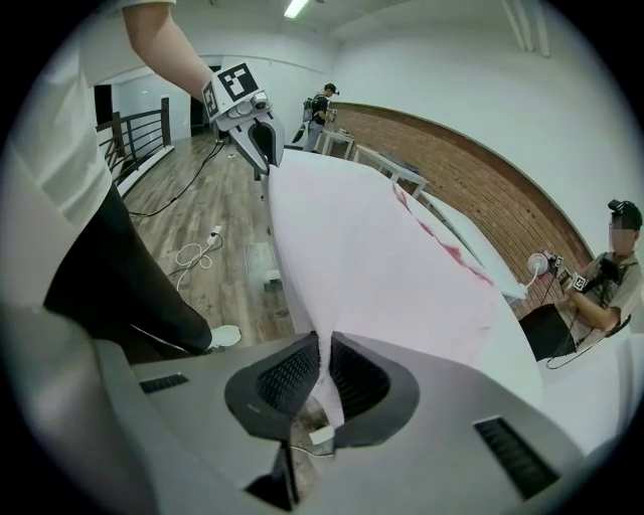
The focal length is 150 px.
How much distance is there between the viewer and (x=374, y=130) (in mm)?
1985

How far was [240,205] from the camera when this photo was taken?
4.629 feet

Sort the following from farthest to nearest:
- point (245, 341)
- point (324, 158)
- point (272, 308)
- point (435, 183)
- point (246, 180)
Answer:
point (246, 180)
point (435, 183)
point (272, 308)
point (245, 341)
point (324, 158)

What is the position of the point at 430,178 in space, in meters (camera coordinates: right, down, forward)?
(1.250, -0.989, 1.506)

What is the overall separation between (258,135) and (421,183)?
1837mm

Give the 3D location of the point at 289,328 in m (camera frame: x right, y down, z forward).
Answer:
(-0.220, 0.401, 0.836)

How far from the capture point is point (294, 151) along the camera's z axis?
0.56 metres

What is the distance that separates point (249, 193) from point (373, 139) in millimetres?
2113

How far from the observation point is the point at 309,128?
2.21 metres

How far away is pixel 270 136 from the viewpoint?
0.23 metres

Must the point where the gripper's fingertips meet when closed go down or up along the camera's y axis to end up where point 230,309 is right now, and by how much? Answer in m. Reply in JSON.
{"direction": "down", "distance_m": 0.237}

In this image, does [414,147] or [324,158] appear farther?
[414,147]

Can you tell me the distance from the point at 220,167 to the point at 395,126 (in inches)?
106.90

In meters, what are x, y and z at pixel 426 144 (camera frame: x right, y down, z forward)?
(1.221, -1.427, 1.406)

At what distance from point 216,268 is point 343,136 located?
294.2cm

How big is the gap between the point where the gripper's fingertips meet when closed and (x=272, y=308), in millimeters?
873

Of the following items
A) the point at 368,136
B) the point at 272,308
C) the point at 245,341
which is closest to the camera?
the point at 245,341

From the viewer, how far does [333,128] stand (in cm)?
260.8

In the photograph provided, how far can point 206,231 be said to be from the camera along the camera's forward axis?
1.07 meters

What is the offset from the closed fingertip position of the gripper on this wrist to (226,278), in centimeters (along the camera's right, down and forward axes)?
(-65.2, 6.6, 79.2)

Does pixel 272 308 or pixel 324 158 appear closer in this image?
pixel 324 158

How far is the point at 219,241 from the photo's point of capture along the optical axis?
1056 mm

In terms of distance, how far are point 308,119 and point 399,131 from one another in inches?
60.74

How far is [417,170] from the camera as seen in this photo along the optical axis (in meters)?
1.46

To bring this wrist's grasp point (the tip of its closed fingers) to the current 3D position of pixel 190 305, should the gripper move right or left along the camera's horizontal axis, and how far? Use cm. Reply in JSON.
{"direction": "left", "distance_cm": 80.4}

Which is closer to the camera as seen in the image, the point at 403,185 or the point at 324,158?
the point at 324,158

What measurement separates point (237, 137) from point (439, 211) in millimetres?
955
